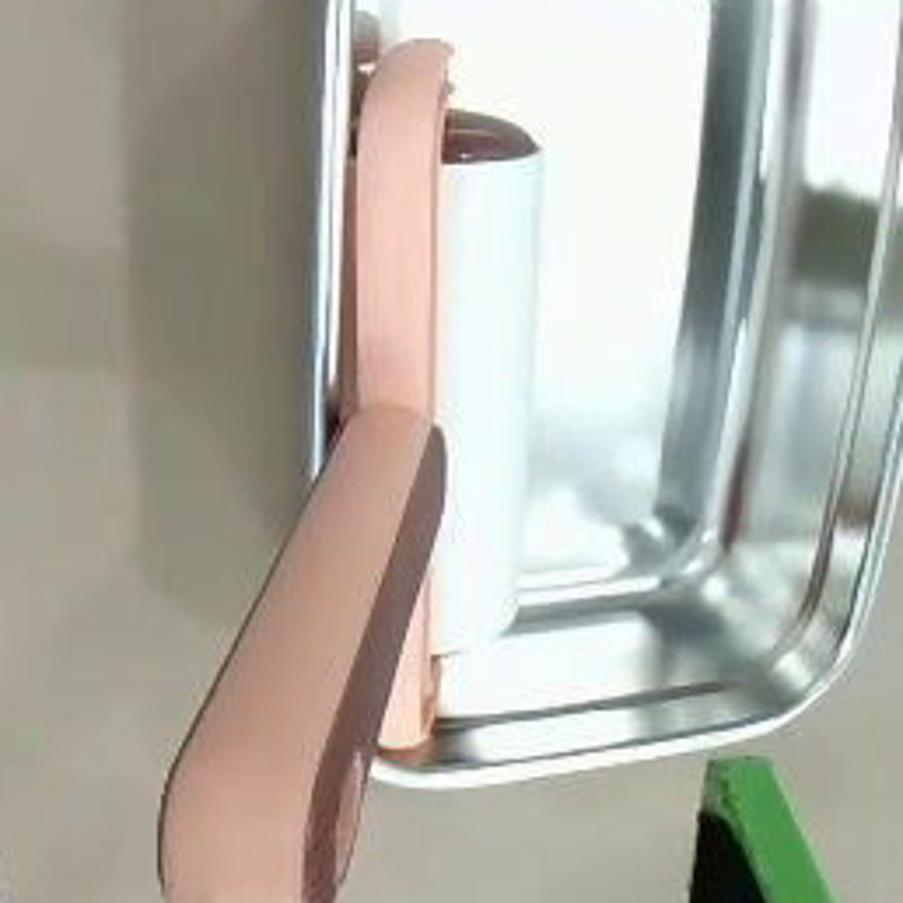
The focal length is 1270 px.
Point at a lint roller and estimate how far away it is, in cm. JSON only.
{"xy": [491, 169], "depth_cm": 21.6}
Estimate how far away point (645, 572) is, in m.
0.310
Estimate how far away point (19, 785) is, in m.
0.300
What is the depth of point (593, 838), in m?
0.351
